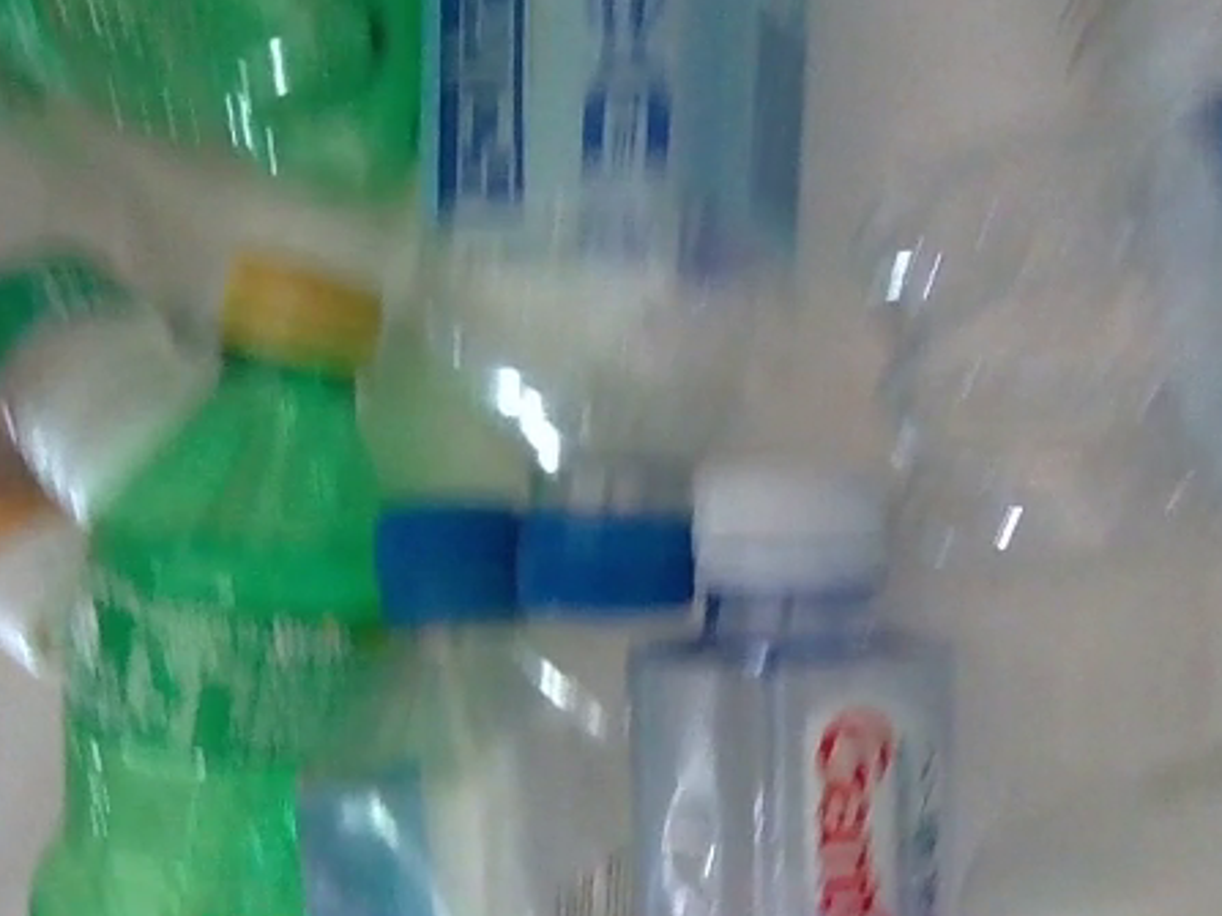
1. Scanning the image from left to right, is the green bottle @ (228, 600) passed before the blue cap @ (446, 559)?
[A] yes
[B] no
[A]
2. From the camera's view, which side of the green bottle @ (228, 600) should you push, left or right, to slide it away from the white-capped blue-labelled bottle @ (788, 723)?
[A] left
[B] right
[B]
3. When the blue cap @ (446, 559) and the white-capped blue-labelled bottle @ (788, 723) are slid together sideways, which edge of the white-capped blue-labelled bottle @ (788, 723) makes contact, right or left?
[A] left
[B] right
[A]
